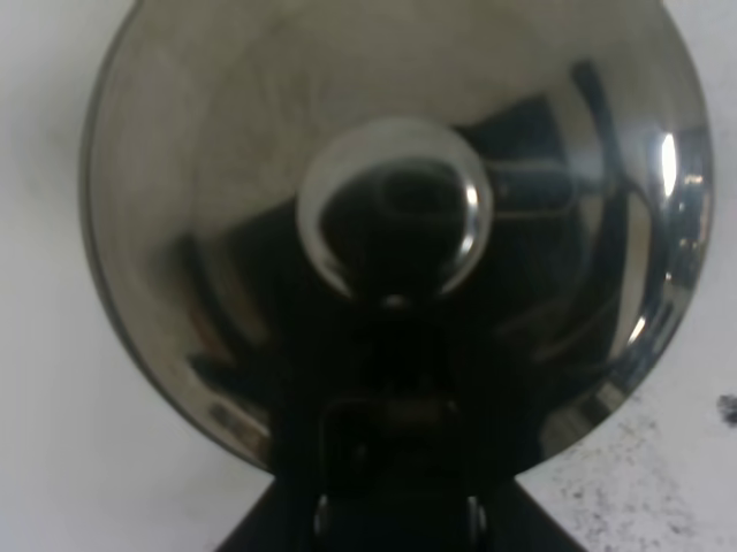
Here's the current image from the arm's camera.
> How far into the scene is pixel [38, 204], counting from the camera? Round it.
Roughly 7 in
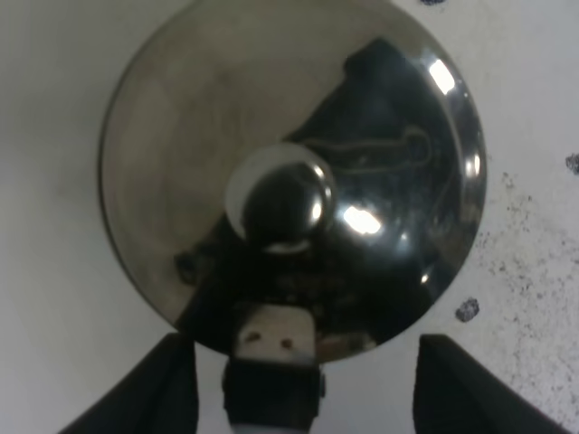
> How far into the scene is pixel [322, 112], counting from the camera? Round it.
Roughly 4 in
